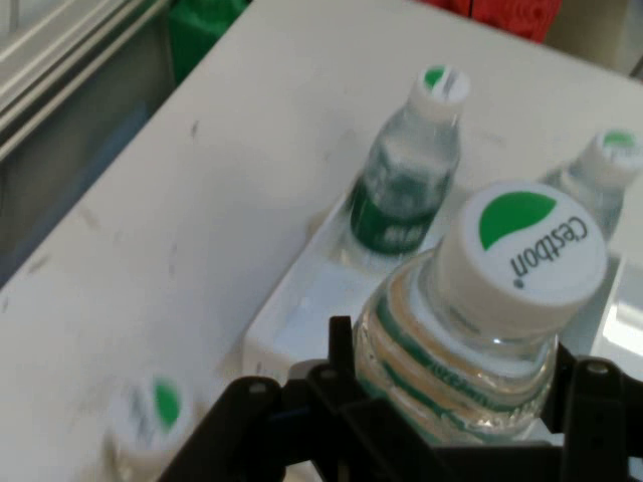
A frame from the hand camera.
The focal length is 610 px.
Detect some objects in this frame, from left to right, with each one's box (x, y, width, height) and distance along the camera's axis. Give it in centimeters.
green object: [170, 0, 78, 83], 80.5 cm
white plastic tray: [243, 188, 223, 195], 48.4 cm

